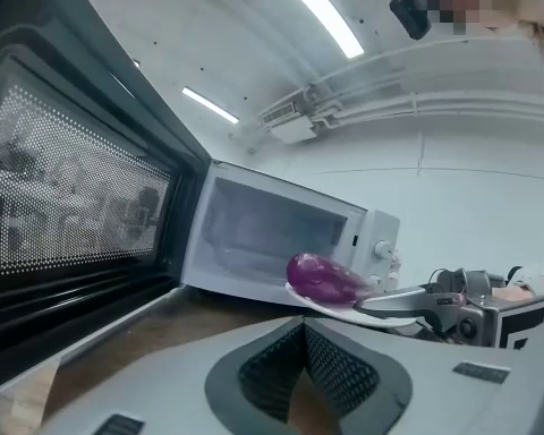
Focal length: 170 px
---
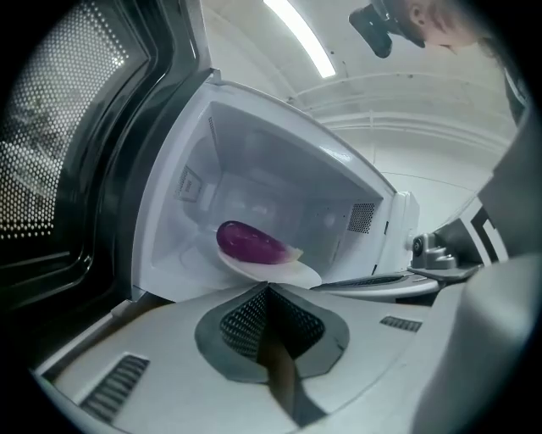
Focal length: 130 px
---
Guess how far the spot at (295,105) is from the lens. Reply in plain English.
The camera is separated from the spot at (295,105) by 216.1cm.
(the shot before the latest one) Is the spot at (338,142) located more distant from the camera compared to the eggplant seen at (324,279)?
yes
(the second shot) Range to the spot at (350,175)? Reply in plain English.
Measured from the camera, the spot at (350,175) is 15.6cm away.
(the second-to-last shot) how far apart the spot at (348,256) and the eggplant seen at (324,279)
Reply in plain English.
Measured in 3D, the distance from the spot at (348,256) to the eggplant seen at (324,279) is 20.9cm.
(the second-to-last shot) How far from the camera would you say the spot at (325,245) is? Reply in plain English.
The spot at (325,245) lies at roughly 40.5cm from the camera.
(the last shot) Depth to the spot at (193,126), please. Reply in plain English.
The depth at the spot at (193,126) is 9.4cm.
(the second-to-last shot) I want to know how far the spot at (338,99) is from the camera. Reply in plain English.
In camera coordinates, the spot at (338,99) has a depth of 231.7cm.
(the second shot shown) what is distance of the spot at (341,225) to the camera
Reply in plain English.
The z-distance from the camera to the spot at (341,225) is 24.8cm.
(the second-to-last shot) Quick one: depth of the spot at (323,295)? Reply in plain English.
The depth at the spot at (323,295) is 15.6cm.
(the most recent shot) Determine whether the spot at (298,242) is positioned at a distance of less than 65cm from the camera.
yes
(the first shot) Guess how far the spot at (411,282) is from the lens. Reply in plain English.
By my estimate, the spot at (411,282) is 135.2cm from the camera.
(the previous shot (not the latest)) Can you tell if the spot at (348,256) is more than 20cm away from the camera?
yes
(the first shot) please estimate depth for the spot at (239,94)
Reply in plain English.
The spot at (239,94) lies at roughly 318.5cm from the camera.
